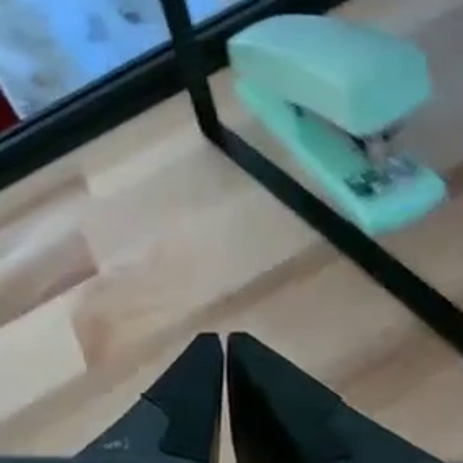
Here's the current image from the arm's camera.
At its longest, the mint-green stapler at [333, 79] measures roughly 10.3 cm.
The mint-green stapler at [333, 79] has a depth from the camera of 17.7 cm.
